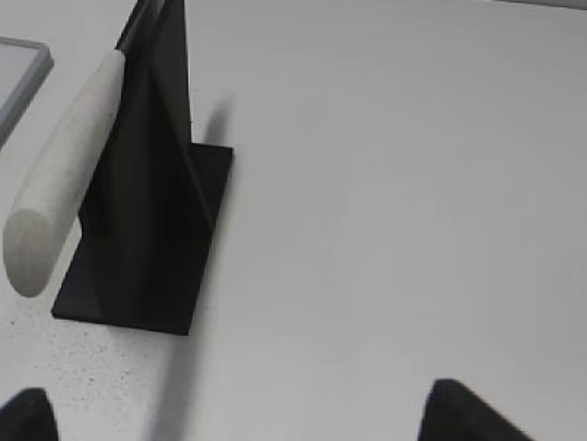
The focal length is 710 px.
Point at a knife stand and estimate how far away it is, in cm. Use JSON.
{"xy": [149, 212], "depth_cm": 38.7}
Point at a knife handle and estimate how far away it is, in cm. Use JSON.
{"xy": [38, 224], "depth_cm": 24.7}
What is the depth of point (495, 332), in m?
0.405
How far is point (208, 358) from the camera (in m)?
0.390
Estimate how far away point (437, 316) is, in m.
0.411
